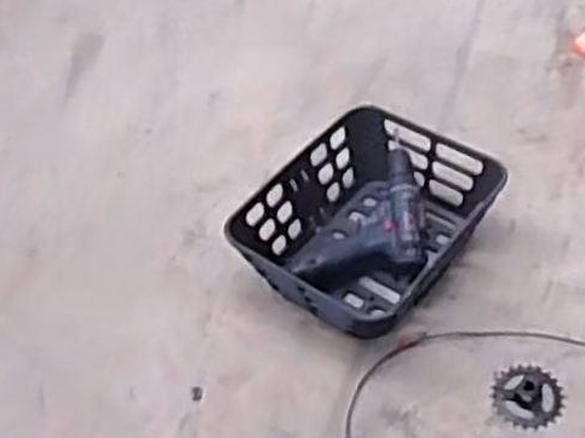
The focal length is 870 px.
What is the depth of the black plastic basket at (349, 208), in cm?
119.0
